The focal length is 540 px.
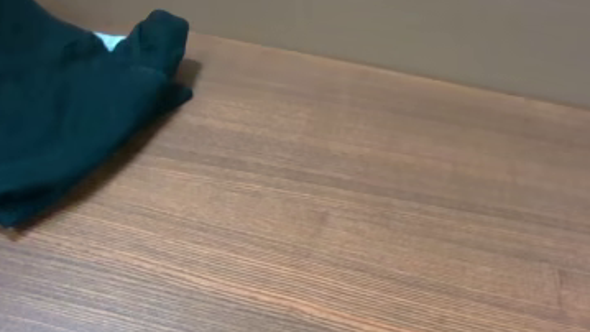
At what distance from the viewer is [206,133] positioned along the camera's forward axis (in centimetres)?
46.3

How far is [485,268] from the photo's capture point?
1.158 ft

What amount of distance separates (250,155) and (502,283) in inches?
8.53

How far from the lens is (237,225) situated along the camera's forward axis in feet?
1.209

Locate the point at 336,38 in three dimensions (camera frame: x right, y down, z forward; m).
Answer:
(0.048, -0.145, 0.613)

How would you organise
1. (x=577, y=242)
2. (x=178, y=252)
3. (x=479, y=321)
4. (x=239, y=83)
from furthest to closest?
(x=239, y=83) → (x=577, y=242) → (x=178, y=252) → (x=479, y=321)

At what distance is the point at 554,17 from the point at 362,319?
0.402 m

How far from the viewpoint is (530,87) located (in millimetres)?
582

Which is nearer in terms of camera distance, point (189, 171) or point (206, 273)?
point (206, 273)

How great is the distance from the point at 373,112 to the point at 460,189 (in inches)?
5.27

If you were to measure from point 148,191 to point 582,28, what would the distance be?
454 mm

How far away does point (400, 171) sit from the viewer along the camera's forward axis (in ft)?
1.449

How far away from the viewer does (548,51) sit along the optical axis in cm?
55.7

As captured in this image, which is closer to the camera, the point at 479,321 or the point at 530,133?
the point at 479,321

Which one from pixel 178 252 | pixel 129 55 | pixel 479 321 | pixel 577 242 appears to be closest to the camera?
pixel 479 321

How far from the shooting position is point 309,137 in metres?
0.475

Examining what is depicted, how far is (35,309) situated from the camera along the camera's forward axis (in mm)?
297

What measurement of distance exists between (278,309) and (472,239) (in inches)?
6.12

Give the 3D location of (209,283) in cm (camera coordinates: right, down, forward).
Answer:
(-5.1, 7.1, 32.3)

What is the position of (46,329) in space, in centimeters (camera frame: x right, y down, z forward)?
(-13.3, 8.8, 28.6)

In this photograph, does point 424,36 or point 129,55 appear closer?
point 129,55

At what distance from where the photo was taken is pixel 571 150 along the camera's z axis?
1.625 feet

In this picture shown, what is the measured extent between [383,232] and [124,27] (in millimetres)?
465
